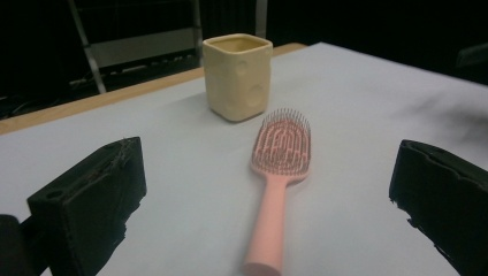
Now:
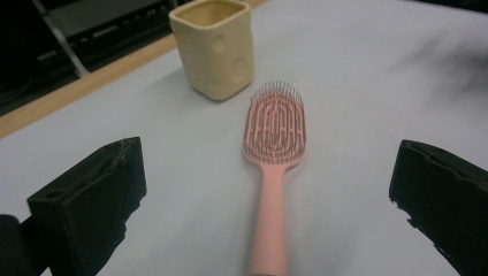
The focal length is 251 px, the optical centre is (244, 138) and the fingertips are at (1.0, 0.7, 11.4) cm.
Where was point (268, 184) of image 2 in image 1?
[271, 190]
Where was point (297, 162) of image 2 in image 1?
[300, 178]
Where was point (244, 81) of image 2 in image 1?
[258, 108]
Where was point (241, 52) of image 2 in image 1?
[259, 80]
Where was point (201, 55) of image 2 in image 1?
[225, 75]
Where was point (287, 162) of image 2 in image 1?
[290, 175]
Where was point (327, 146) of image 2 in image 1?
[330, 170]
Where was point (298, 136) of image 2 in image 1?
[303, 157]
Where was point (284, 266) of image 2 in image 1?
[279, 259]
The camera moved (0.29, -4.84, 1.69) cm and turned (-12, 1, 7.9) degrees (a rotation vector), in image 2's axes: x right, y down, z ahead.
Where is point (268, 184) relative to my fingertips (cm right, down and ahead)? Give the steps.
Match in image 1: (271, 190)
Lens distortion: small
Corrected for the turn = (271, 190) rotated by (12, -1, -7.9) degrees = (269, 133)
Parallax in y = 133 − 184 = -51 px
Pixels from centre = 133 − 138 = -5 px
Depth = (focal length × move down − pixels from centre × move ahead) / parallax = (251 × (-4.84) − (-5) × 1.69) / (-51) = (-1214.84 − (-8.45)) / (-51) = -1206.39 / (-51) = 23.7 cm
Right of the camera = (x − centre x) × depth / focal length = (268 − 244) × 23.7 / 251 = 2.3 cm
Down from the camera = (y − centre y) × depth / focal length = (184 − 138) × 23.7 / 251 = 4.3 cm
Offset = (right, down, depth) − fingertips = (2.3, 4.3, 23.7) − (1.0, 0.7, 11.4) = (1.3, 3.6, 12.3) cm
Between the fingers? no
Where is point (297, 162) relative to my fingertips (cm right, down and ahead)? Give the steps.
Match in image 1: (300, 178)
Lens distortion: small
Corrected for the turn = (300, 178) rotated by (12, -1, -7.9) degrees = (296, 118)
Parallax in y = 118 − 162 = -44 px
Pixels from centre = 118 − 138 = -20 px
Depth = (focal length × move down − pixels from centre × move ahead) / parallax = (251 × (-4.84) − (-20) × 1.69) / (-44) = (-1214.84 − (-33.8)) / (-44) = -1181.04 / (-44) = 26.8 cm
Right of the camera = (x − centre x) × depth / focal length = (297 − 244) × 26.8 / 251 = 5.7 cm
Down from the camera = (y − centre y) × depth / focal length = (162 − 138) × 26.8 / 251 = 2.6 cm
Offset = (right, down, depth) − fingertips = (5.7, 2.6, 26.8) − (1.0, 0.7, 11.4) = (4.7, 1.9, 15.4) cm
Between the fingers? no
